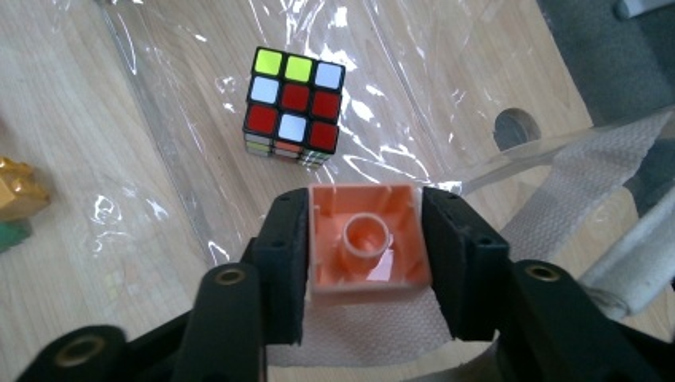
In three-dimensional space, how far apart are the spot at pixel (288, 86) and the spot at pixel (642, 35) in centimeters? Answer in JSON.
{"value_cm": 158.9}

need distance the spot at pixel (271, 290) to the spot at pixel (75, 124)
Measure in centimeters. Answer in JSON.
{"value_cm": 23.9}

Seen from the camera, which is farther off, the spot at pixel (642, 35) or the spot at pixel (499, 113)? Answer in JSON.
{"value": "spot at pixel (642, 35)"}

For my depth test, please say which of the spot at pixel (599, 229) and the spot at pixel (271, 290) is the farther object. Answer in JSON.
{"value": "spot at pixel (599, 229)"}

